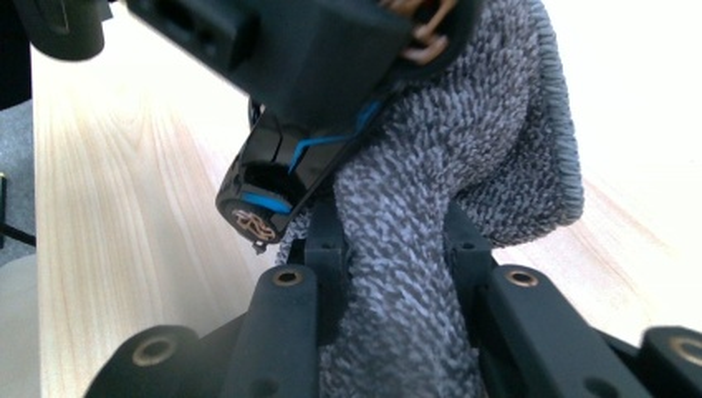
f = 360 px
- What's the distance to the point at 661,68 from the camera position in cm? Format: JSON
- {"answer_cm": 23.7}
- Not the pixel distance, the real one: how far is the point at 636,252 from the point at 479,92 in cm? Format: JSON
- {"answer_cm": 15.3}
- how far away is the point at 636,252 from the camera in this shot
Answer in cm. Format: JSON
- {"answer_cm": 17.2}
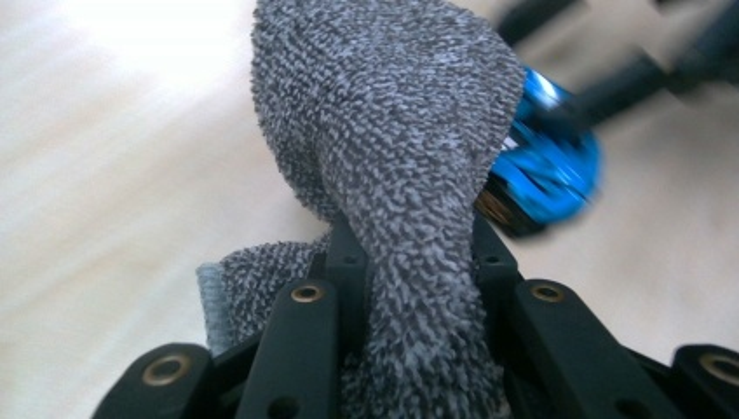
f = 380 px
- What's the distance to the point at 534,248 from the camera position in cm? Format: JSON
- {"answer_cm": 16.4}
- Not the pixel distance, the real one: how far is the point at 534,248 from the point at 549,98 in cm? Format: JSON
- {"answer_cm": 6.4}
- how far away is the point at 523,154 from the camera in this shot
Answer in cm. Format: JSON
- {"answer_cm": 15.4}
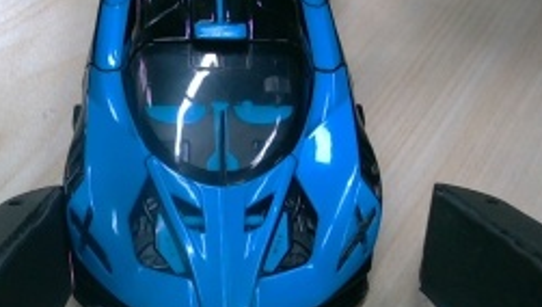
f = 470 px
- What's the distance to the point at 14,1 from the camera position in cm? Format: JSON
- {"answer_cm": 14.8}
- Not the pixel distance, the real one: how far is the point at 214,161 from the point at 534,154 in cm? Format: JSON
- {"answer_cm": 10.3}
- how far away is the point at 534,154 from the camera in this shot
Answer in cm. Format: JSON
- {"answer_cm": 14.6}
